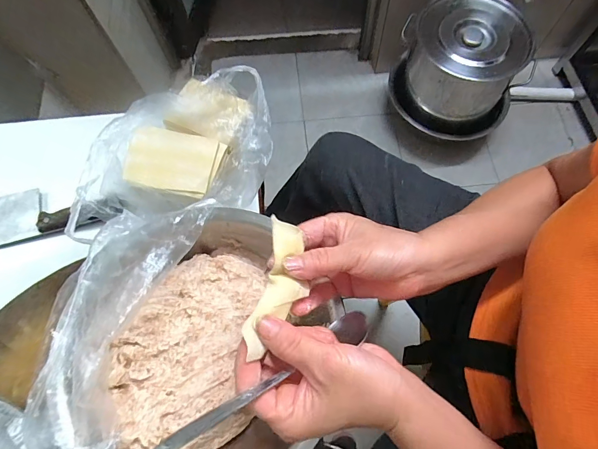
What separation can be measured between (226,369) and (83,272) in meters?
0.162

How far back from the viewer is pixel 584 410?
185 millimetres

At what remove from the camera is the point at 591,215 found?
8.35 inches

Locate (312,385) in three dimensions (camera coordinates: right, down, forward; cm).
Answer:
(1.0, 10.7, 23.2)

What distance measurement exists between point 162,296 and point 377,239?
0.236 m

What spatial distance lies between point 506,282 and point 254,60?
1273mm

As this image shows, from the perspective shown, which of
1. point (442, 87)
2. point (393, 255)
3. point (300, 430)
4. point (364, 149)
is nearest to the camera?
point (300, 430)

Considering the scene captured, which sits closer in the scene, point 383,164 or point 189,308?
point 189,308

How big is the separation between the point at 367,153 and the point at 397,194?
8.7 cm

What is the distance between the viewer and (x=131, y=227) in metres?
0.378

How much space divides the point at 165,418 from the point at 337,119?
1069 mm

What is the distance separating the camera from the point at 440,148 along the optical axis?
1122 mm

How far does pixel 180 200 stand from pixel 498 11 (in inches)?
40.21

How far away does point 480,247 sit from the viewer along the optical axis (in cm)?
29.5

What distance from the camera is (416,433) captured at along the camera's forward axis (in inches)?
9.17

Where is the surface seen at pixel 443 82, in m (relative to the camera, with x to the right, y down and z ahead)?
(0.400, -0.394, 0.925)

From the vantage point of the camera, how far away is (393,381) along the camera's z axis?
24.1 cm

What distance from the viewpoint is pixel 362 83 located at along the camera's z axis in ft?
4.198

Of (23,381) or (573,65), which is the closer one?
(23,381)

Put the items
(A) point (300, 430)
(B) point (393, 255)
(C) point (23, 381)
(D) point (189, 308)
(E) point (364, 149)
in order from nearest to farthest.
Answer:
(A) point (300, 430)
(B) point (393, 255)
(D) point (189, 308)
(C) point (23, 381)
(E) point (364, 149)

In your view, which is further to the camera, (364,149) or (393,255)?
(364,149)

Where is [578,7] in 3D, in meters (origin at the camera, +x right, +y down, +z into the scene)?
(0.911, -0.708, 1.041)

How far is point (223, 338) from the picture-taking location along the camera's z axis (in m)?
0.365
